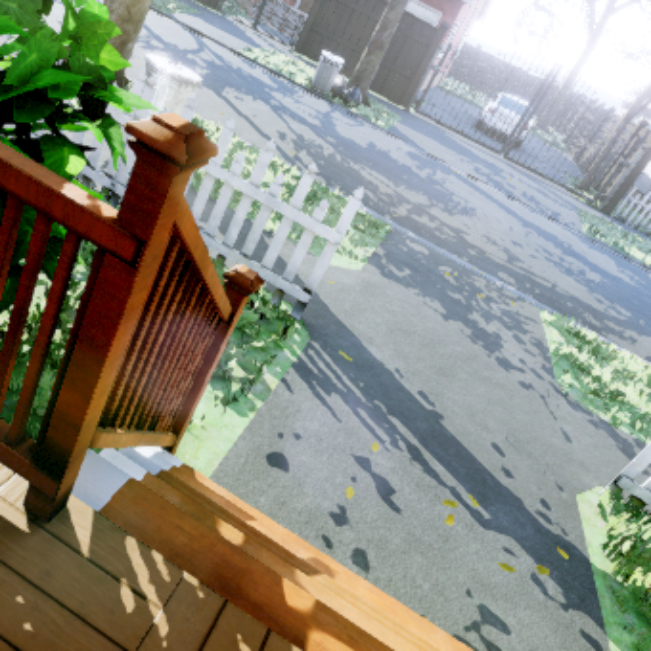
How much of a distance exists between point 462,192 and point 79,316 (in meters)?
12.5

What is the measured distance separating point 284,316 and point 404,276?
8.53 ft

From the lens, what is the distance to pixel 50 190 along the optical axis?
125cm

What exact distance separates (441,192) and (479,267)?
3.39m

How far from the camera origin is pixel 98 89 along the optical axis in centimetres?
279

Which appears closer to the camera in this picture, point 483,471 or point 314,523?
point 314,523

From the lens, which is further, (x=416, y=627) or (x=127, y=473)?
(x=416, y=627)

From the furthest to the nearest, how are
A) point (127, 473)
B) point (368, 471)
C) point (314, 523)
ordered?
point (368, 471) → point (314, 523) → point (127, 473)

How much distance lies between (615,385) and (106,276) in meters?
6.99

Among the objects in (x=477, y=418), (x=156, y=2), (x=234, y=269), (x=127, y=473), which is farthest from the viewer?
(x=156, y=2)

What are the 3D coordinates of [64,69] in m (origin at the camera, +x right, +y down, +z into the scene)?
(-1.22, -1.19, 2.68)

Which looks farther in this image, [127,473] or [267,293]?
[267,293]

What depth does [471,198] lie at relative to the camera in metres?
13.0

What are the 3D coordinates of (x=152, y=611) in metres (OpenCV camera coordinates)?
(-0.47, 0.76, 1.63)

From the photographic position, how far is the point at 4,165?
49.4 inches

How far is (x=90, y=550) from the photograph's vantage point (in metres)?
1.68

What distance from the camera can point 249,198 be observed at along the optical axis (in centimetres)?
487

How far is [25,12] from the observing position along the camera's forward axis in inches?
101

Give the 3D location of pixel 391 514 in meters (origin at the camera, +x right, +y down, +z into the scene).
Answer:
(0.36, 1.07, 3.62)

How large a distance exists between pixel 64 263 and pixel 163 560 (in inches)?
36.6

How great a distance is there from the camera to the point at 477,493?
425 centimetres

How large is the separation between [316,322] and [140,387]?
3383 millimetres

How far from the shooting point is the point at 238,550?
1.97 m
